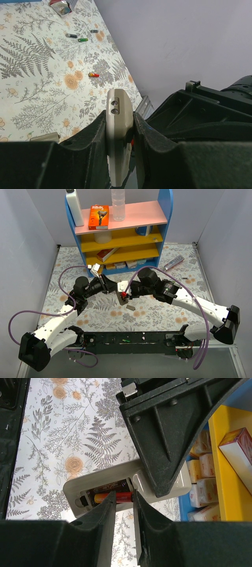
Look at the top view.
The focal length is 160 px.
Q1. Quick one: the spot at [156, 103] nearer the lens than the remote at [118, 118]? Answer yes or no.
A1. no

Q2. What's the depth of the spot at [124, 6] in this frame? In mm, please.
A2. 690

Q3. How distant is the remote at [118, 118] from the spot at [156, 103]? In mm, please.
A3. 752

Q4. From where the camera sits, does the spot at [179, 42] lie nearer than the spot at [71, 106]? Answer yes or no.
A4. no

